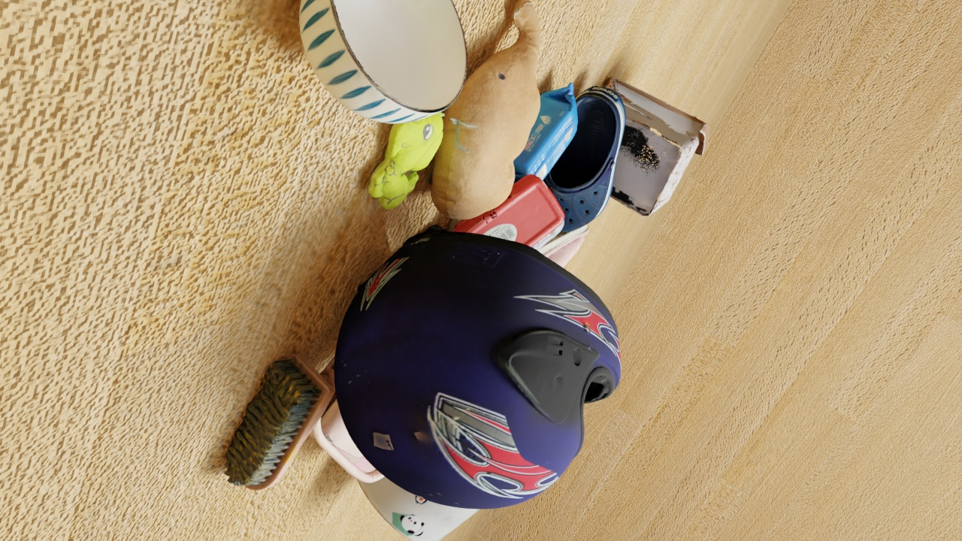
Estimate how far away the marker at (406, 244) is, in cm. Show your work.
Opposite edges: (362, 284), (444, 228)
Physical size parallel to the image plane ≈ 11.2 cm
Apparent size = √((444 − 362)² + (284 − 228)²) = 99 px
Focal length ≈ 690 px
Distance from the camera = focal length × physical size ÷ apparent size = 690 × 11.2 ÷ 99 = 78.1 cm
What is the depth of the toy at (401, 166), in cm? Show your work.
Opposite edges: (436, 113), (388, 209)
Physical size parallel to the image plane ≈ 9.9 cm
Apparent size = √((436 − 388)² + (209 − 113)²) = 107 px
Distance from the camera = focal length × physical size ÷ apparent size = 690 × 9.9 ÷ 107 = 63.8 cm
